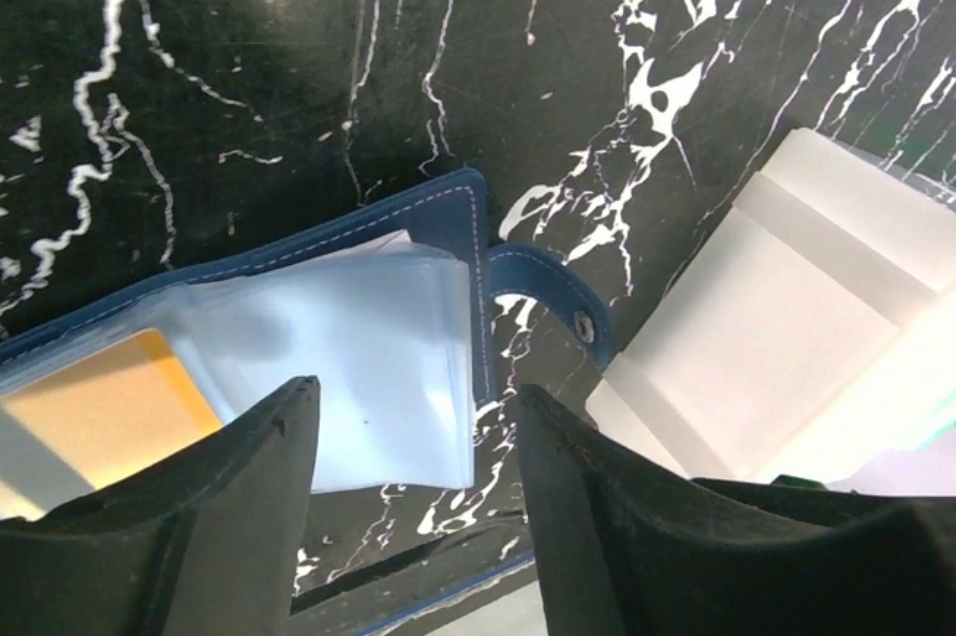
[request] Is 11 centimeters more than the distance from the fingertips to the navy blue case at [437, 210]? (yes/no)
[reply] Yes.
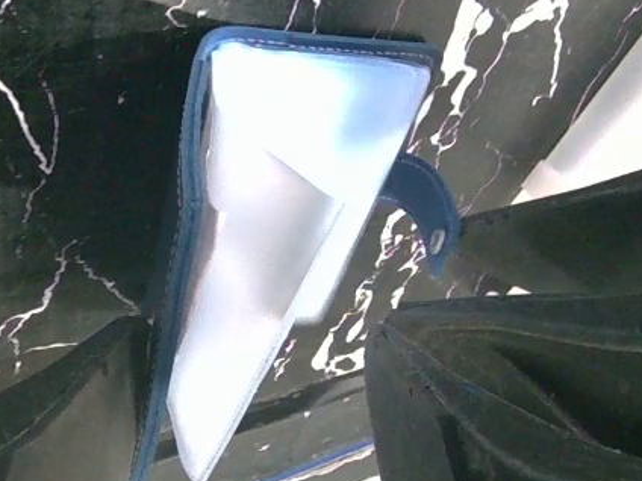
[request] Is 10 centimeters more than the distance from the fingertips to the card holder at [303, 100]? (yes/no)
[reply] Yes.
